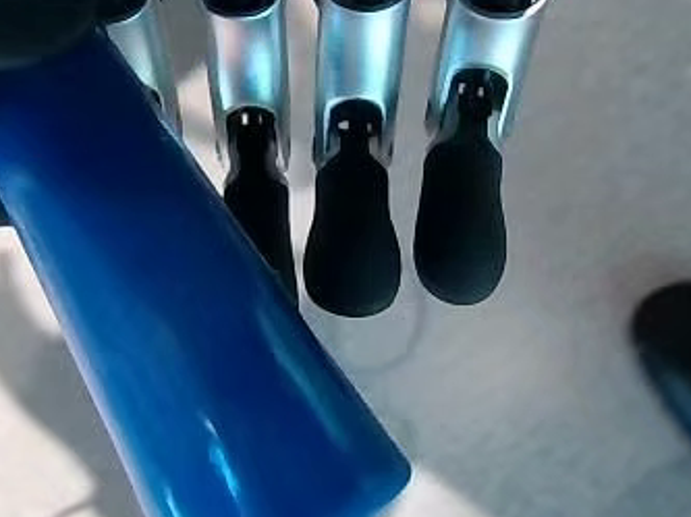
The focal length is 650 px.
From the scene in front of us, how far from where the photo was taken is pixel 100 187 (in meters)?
0.091

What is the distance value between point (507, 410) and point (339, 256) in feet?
1.300

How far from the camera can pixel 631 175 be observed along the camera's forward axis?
0.536 meters

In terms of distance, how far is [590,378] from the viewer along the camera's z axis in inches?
19.94

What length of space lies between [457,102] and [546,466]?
1.361 ft

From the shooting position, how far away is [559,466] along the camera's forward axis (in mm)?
489

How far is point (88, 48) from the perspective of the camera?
98 millimetres

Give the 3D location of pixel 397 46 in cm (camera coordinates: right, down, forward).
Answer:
(1.0, -4.3, 13.8)

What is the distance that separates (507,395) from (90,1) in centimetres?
46.6

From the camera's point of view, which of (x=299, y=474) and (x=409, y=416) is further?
(x=409, y=416)

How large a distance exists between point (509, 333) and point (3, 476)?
393 millimetres

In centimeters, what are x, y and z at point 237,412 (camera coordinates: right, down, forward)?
(-1.4, 2.1, 8.6)

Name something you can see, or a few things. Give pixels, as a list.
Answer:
- glossy blue cylindrical handle (194, 389)

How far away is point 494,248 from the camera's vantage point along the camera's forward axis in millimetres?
130

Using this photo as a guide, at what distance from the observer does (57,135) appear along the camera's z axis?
0.302ft

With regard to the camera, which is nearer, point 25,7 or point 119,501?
point 25,7

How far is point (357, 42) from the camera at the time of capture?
132mm

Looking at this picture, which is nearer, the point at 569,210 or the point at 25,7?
the point at 25,7
